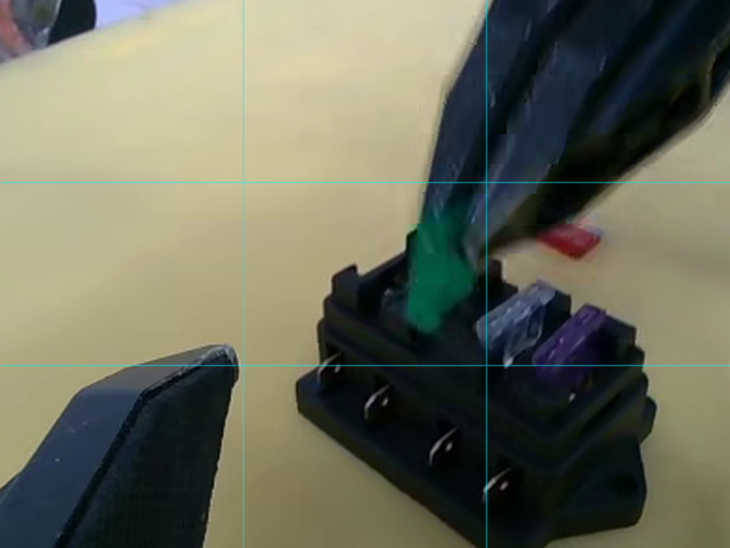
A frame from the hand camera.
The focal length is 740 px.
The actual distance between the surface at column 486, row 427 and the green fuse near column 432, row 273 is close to 3 centimeters.
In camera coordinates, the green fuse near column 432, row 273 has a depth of 13 centimeters.
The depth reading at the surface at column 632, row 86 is 10 centimeters.
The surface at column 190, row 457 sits 8 centimeters from the camera.
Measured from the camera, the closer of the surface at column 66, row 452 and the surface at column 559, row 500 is the surface at column 66, row 452.
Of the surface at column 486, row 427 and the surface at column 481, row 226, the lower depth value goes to the surface at column 481, row 226.
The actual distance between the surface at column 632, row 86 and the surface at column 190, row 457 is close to 7 centimeters.
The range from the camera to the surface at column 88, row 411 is 8 centimeters.
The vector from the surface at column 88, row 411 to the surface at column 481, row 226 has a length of 6 centimeters.
